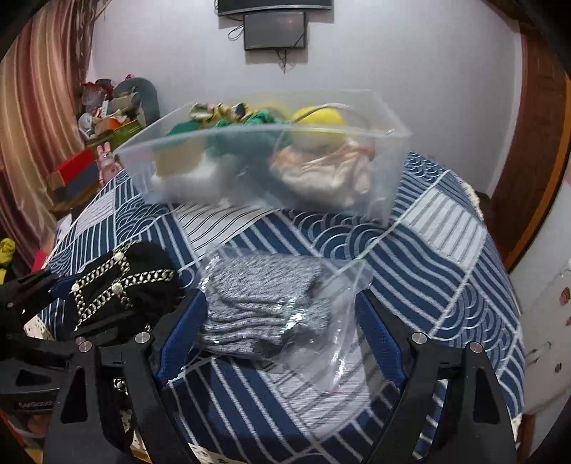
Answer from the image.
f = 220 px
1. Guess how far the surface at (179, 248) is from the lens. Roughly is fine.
~0.17 meters
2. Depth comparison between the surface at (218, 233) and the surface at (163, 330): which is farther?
the surface at (218, 233)
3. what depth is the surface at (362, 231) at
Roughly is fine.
~0.16 meters
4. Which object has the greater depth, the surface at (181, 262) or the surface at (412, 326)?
the surface at (181, 262)
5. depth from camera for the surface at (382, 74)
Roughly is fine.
~1.03 meters
